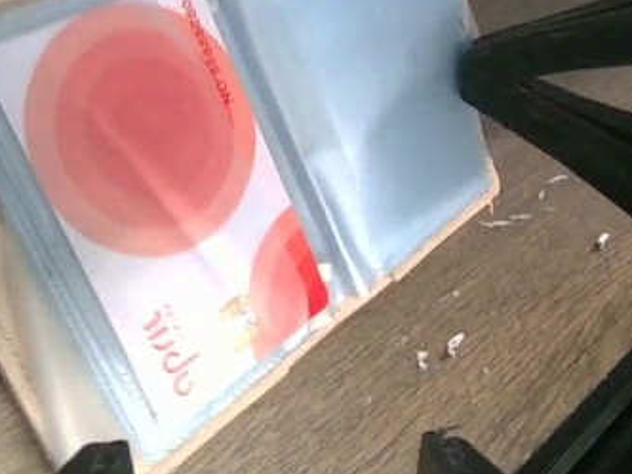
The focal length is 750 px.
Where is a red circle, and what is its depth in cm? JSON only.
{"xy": [139, 130], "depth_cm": 15.8}
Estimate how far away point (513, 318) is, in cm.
24.7
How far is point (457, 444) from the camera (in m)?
0.09
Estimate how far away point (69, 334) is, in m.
0.15
